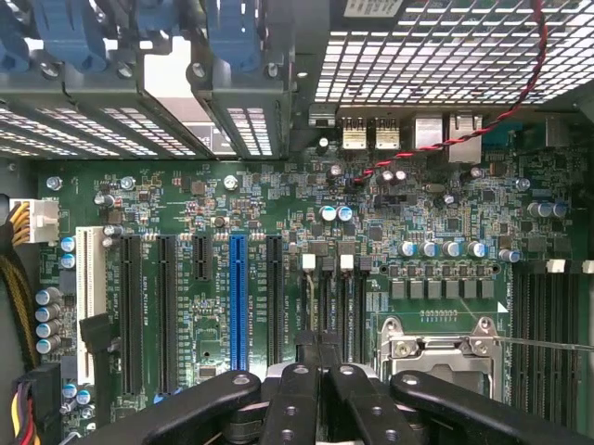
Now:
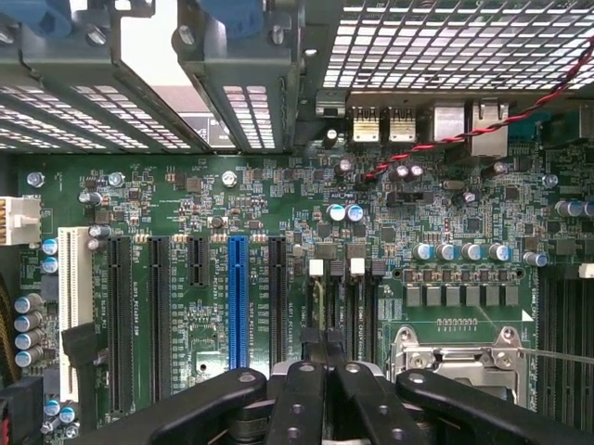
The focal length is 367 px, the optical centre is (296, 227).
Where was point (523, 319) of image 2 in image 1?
[499, 310]
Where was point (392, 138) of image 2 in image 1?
[378, 146]
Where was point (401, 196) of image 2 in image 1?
[387, 198]
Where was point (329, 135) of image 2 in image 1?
[321, 143]
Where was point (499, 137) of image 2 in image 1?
[474, 146]
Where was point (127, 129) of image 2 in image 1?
[141, 140]
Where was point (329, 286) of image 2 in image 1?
[321, 280]
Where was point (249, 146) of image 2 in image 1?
[248, 153]
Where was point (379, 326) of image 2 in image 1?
[367, 317]
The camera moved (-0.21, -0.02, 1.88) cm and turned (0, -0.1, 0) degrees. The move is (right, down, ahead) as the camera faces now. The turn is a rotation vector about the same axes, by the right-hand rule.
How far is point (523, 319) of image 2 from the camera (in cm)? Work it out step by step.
Match in image 1: (499, 310)
Lens distortion: small
Without the rotation = (499, 310) rotated by (0, 0.1, 0) degrees = (500, 310)
Disparity in x = 500 - 523 = -23 px
Pixels from centre = 500 - 296 = 204 px
Depth = (focal length * move right - pixels from centre * move ahead) / disparity = (367 * (-0.21) - 204 * 1.88) / (-23) = (-77.07 - 383.52) / (-23) = -460.59 / (-23) = 20.0 cm
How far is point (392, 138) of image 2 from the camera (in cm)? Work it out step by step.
Match in image 1: (378, 146)
Lens distortion: small
Without the rotation = (378, 146) rotated by (0, 0.1, 0) degrees = (379, 146)
Disparity in x = 379 - 392 = -13 px
Pixels from centre = 379 - 296 = 83 px
Depth = (focal length * move right - pixels from centre * move ahead) / disparity = (367 * (-0.21) - 83 * 1.88) / (-13) = (-77.07 - 156.04) / (-13) = -233.11 / (-13) = 17.9 cm
